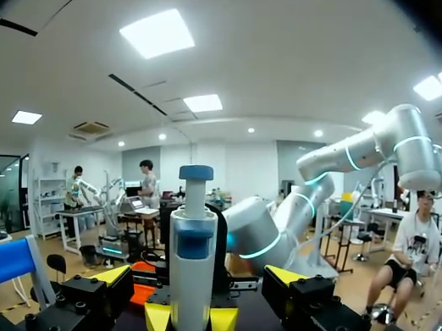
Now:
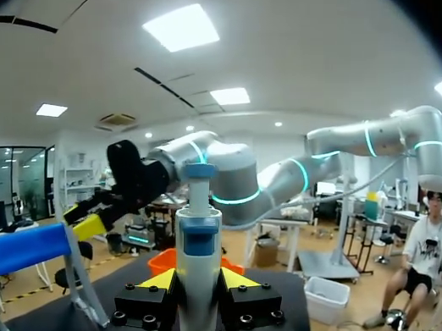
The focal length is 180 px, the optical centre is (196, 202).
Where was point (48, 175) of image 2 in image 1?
[23, 185]
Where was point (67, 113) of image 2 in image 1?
[42, 121]
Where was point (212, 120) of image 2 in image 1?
[184, 128]
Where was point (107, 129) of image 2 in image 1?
[81, 138]
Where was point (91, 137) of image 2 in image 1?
[64, 146]
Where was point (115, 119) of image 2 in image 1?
[89, 128]
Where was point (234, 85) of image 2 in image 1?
[208, 91]
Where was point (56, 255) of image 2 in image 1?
[21, 272]
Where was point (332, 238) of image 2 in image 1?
[308, 240]
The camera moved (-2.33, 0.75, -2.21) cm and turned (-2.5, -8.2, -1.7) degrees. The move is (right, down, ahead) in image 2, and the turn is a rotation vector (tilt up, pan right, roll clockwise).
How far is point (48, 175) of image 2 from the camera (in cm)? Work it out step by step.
Match in image 1: (23, 185)
Lens distortion: too large to triangulate
Depth by eye ≈ 415.6 cm
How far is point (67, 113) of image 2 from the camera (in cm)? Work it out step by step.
Match in image 1: (42, 121)
Lens distortion: too large to triangulate
Depth by eye ≈ 272.2 cm
